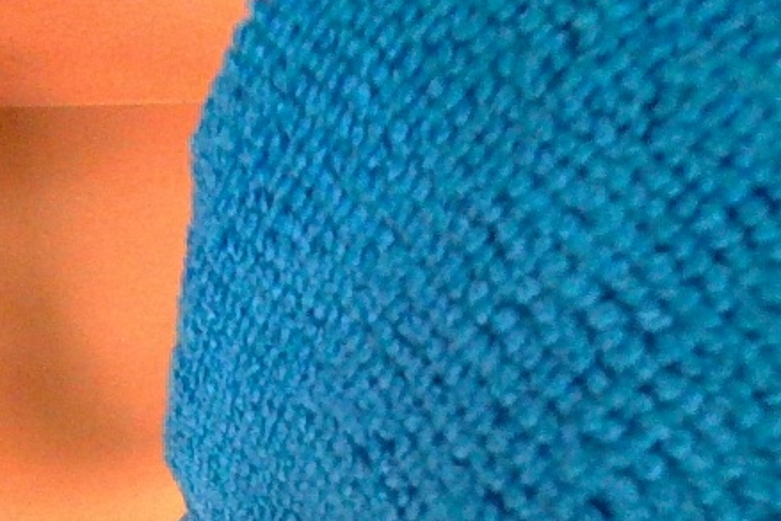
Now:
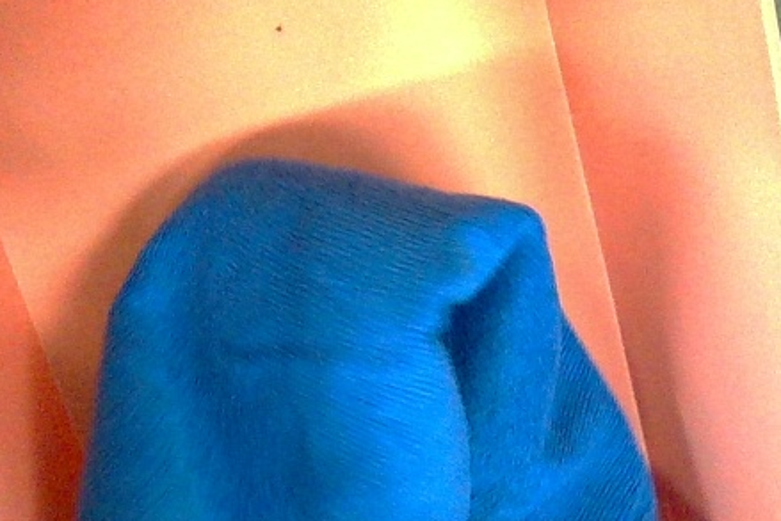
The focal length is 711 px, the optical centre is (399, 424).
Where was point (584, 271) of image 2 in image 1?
hidden
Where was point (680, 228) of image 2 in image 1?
hidden
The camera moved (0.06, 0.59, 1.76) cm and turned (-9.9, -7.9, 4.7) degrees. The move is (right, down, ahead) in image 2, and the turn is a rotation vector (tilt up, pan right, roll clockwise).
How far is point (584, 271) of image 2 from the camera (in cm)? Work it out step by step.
Match in image 1: hidden, so can't triangulate
Depth: about 28.4 cm
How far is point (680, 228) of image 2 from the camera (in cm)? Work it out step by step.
Match in image 1: hidden, so can't triangulate
Depth: about 23.1 cm
